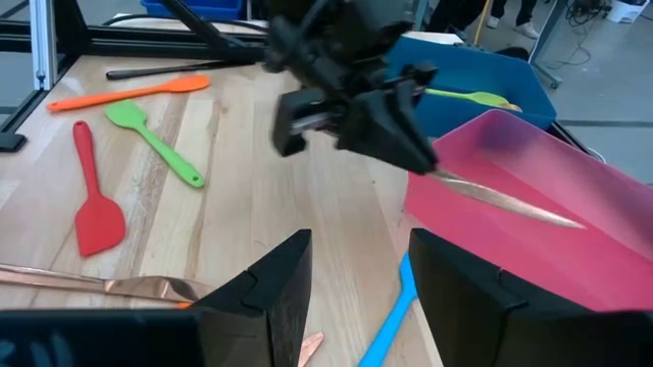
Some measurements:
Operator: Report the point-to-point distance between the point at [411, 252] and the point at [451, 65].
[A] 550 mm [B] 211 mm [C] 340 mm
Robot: [A]
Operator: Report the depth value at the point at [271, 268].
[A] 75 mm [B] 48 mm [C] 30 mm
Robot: [A]
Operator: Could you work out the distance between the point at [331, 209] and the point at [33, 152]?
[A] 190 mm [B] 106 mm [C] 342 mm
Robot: [C]
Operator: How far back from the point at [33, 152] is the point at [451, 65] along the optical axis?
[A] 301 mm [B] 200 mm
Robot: [B]
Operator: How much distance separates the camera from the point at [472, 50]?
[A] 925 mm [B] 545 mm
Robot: [B]
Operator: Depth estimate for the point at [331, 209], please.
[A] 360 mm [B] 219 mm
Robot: [A]
